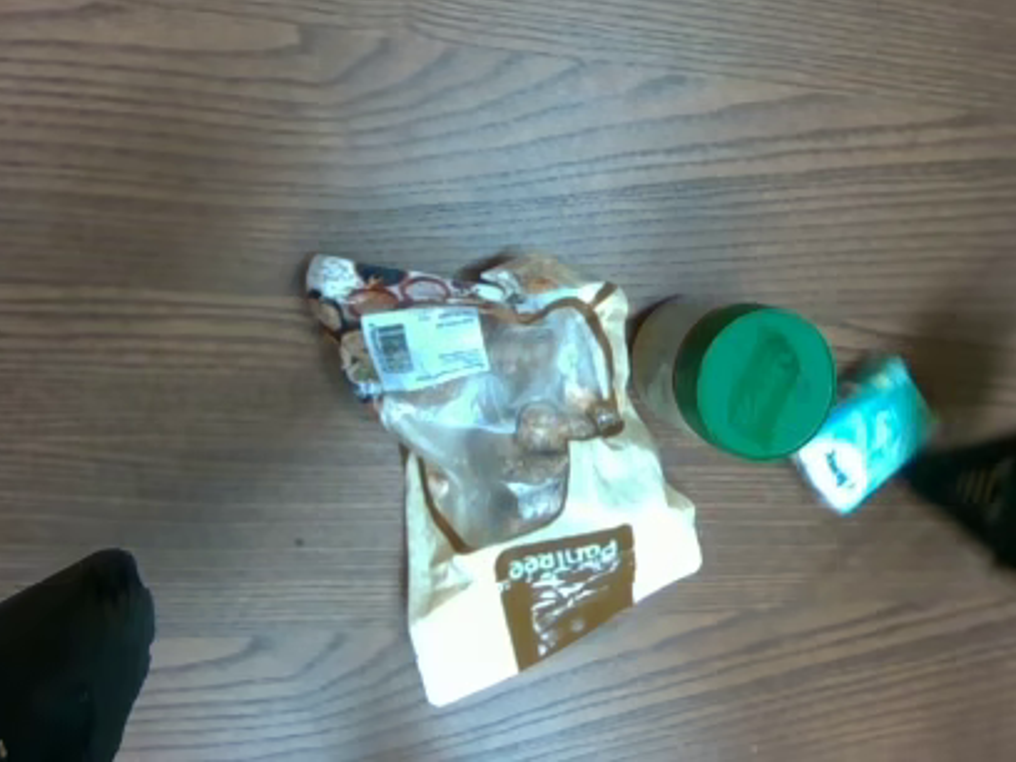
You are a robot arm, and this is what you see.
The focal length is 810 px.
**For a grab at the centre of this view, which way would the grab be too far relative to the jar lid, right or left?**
left

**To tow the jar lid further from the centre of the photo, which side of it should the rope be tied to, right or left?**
right

